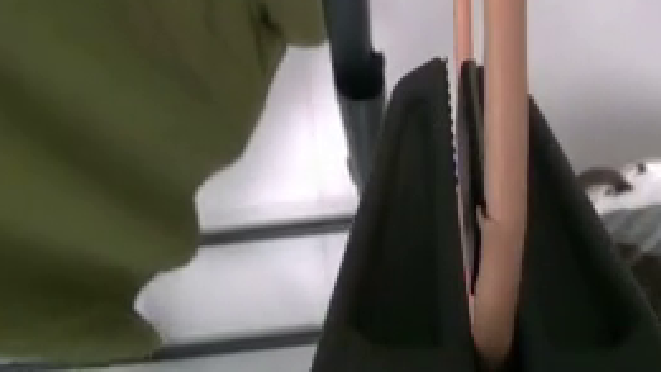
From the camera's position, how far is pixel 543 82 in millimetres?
1224

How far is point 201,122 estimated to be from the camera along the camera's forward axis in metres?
0.61

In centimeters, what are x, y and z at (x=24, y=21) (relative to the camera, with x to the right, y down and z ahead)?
(-14.9, -8.1, 40.3)

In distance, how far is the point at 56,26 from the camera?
42.4 cm

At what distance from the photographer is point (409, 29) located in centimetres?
123.9

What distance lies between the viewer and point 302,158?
1184 millimetres

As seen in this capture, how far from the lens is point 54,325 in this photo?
0.53 metres

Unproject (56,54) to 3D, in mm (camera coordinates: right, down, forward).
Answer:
(-142, -70, 433)

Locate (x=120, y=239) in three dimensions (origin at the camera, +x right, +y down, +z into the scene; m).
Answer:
(-0.144, 0.035, 0.581)

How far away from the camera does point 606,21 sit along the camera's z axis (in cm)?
123.9

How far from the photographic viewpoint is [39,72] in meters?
0.43

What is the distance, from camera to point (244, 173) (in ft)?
3.88

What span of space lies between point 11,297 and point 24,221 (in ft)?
0.16

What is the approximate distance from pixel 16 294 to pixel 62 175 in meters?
0.07
